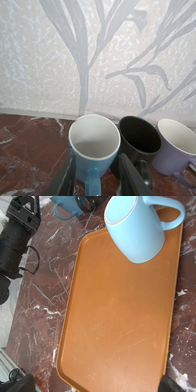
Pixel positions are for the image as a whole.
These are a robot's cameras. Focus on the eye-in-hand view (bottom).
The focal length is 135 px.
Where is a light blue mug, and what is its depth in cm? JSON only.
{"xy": [136, 223], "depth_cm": 20.0}
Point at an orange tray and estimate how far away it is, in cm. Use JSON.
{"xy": [115, 317], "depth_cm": 29.4}
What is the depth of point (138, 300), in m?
0.268
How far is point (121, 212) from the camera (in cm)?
20.5
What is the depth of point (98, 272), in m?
0.353
